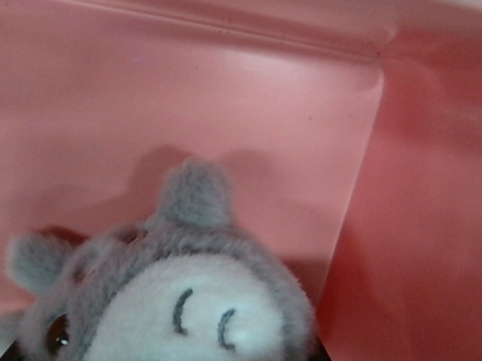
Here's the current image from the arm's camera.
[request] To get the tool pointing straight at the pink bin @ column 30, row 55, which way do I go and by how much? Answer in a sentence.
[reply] Shift 4.2cm left and 10.0cm up.
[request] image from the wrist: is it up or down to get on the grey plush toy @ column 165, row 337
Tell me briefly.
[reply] Up, in its own frame.
